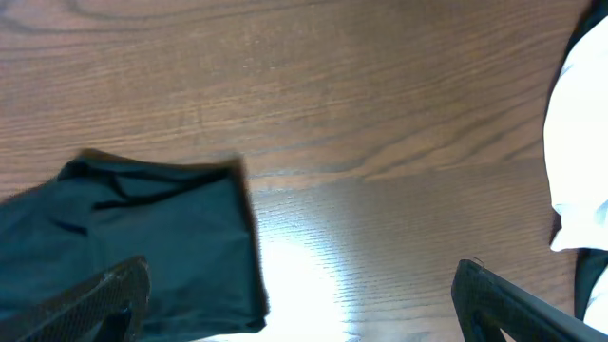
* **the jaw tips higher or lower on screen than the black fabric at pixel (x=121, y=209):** lower
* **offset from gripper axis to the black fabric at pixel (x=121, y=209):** left: 21 cm and down: 12 cm
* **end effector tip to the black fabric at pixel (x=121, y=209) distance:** 33 cm
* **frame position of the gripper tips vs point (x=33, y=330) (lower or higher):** higher
